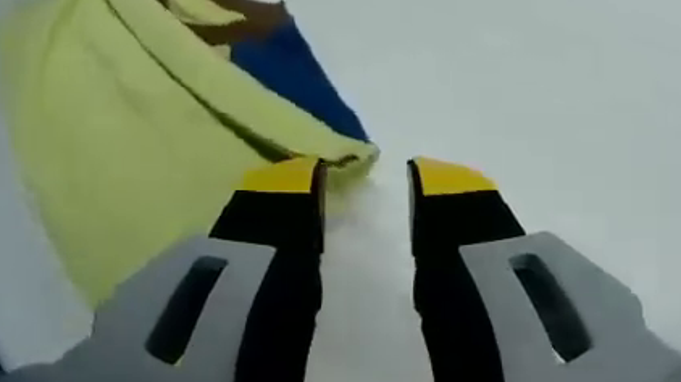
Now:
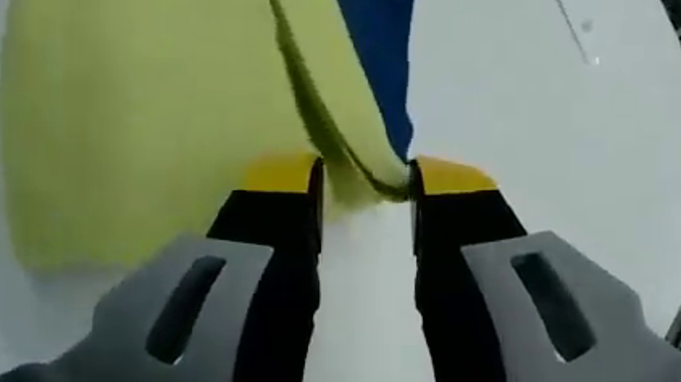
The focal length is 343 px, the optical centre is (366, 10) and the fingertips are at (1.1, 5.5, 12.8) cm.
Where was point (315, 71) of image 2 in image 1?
[253, 125]
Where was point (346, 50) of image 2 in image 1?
[267, 96]
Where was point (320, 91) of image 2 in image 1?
[266, 136]
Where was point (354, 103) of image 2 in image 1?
[297, 130]
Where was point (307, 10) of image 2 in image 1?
[224, 89]
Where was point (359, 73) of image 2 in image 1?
[285, 105]
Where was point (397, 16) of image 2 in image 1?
[294, 48]
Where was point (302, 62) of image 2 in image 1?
[241, 124]
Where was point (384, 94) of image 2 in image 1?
[319, 108]
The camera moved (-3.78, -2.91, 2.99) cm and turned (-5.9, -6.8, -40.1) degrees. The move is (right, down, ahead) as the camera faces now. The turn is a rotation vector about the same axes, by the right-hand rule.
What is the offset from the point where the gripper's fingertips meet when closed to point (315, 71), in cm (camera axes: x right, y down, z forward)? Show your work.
In image 1: (253, 125)
Lens distortion: small
Corrected for the turn = (253, 125) rotated by (5.9, 6.8, 40.1) degrees = (262, 6)
Parallax in y = 6 - 71 = -65 px
Pixels from centre = 6 - 10 = -4 px
Depth = (focal length · move down - pixels from centre · move ahead) / parallax = (343 · (-2.91) - (-4) · 2.99) / (-65) = (-998.13 - (-11.96)) / (-65) = -986.17 / (-65) = 15.2 cm
Right of the camera = (x - centre x) · depth / focal length = (315 - 366) · 15.2 / 343 = -2.3 cm
Down from the camera = (y - centre y) · depth / focal length = (71 - 10) · 15.2 / 343 = 2.7 cm
Offset = (right, down, depth) - fingertips = (-2.3, 2.7, 15.2) - (1.1, 5.5, 12.8) = (-3.4, -2.8, 2.4) cm
Would closing now pinch that exact spot? no
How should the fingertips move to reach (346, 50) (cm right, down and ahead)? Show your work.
In image 1: (267, 96)
Lens distortion: too large to triangulate
Estimated depth ≈ 16.3 cm
Right of the camera = (x - centre x) · depth / focal length = (346 - 366) · 16.3 / 343 = -1.0 cm
Down from the camera = (y - centre y) · depth / focal length = (50 - 10) · 16.3 / 343 = 1.9 cm
Offset = (right, down, depth) - fingertips = (-1.0, 1.9, 16.3) - (1.1, 5.5, 12.8) = (-2.1, -3.6, 3.5) cm
Would closing now pinch that exact spot? no
